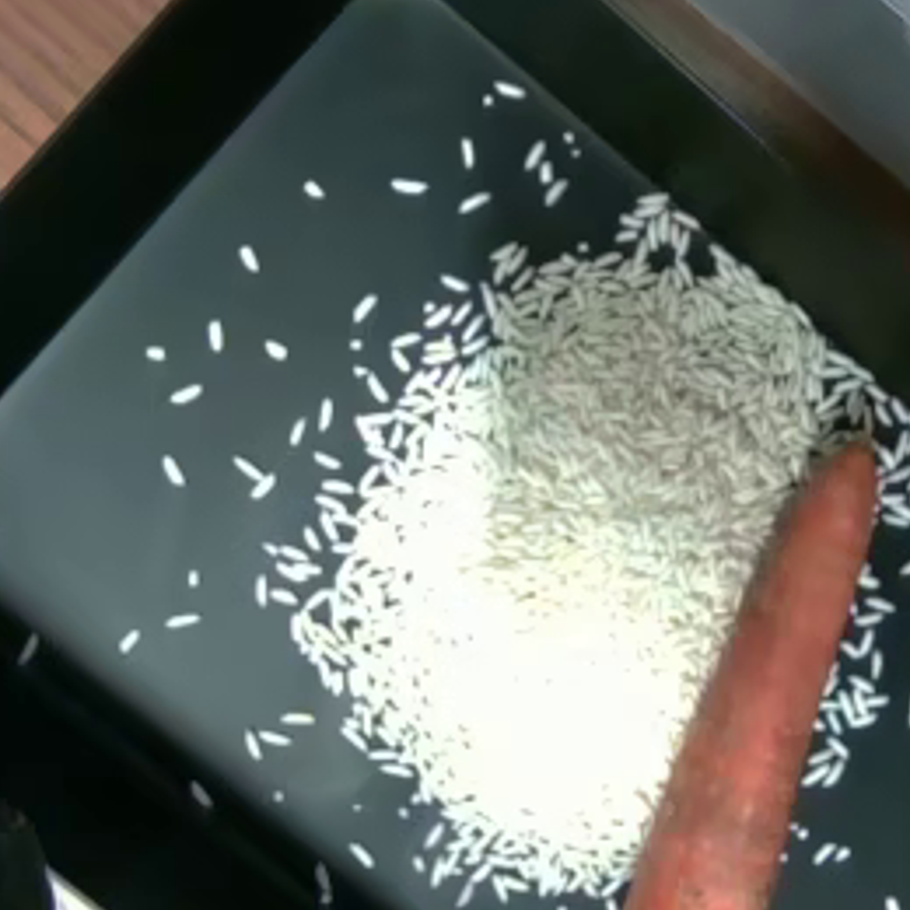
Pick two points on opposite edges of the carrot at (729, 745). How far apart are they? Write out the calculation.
Actual span: about 2.4 cm
Edge pixels: (689, 734), (803, 767)
Span in pixels = sqrt((803 - 689)^2 + (767 - 734)^2) = 119 px
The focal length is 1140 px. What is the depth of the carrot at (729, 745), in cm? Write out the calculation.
Distance = focal length * actual span / span in pixels = 1140 * 2.4 / 119 = 23.0 cm
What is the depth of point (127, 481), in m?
0.241
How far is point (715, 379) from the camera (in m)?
0.249
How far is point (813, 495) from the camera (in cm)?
23.6
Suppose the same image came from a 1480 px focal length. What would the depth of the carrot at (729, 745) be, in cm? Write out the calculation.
Distance = focal length * actual span / span in pixels = 1480 * 2.4 / 119 = 29.8 cm
